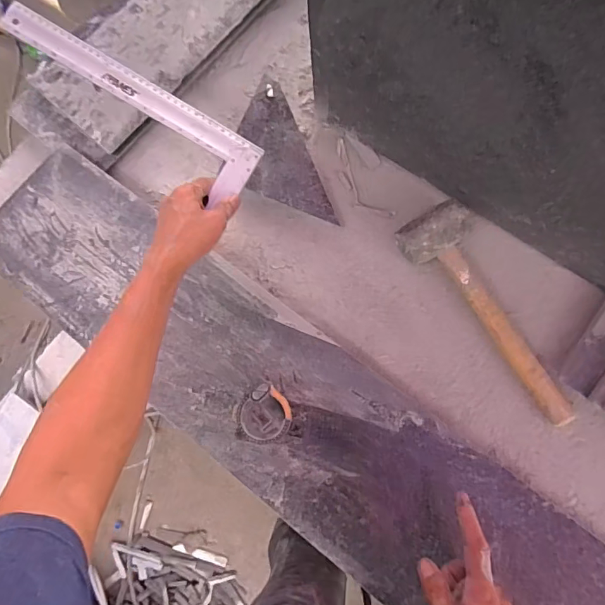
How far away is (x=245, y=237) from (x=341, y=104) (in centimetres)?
24.1

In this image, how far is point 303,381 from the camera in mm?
601

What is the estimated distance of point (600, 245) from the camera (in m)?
0.539

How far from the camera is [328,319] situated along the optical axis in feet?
2.103

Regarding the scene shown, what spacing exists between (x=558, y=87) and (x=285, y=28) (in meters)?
0.527

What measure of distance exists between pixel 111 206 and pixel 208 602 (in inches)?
45.66

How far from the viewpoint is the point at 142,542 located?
4.334 ft

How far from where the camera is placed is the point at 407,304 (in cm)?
64.8

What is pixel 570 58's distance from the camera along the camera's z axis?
367 millimetres

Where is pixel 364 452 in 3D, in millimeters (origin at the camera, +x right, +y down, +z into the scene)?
(81, 197, 578)

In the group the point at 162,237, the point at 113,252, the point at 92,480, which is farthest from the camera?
the point at 113,252

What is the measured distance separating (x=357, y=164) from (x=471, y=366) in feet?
1.150

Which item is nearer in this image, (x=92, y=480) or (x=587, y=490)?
(x=92, y=480)

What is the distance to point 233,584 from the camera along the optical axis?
4.162 feet

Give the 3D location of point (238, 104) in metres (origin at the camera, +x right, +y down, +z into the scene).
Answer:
(-0.108, -0.334, 0.743)

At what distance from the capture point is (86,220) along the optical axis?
681mm

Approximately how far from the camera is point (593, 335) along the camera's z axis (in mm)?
593

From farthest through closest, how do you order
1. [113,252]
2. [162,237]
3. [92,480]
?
1. [113,252]
2. [162,237]
3. [92,480]

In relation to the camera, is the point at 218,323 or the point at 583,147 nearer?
the point at 583,147

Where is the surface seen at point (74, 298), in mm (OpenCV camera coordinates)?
(-336, -6, 651)

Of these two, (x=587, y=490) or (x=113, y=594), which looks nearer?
(x=587, y=490)

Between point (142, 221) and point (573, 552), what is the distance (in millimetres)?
730

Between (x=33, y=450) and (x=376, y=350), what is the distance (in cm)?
43.7
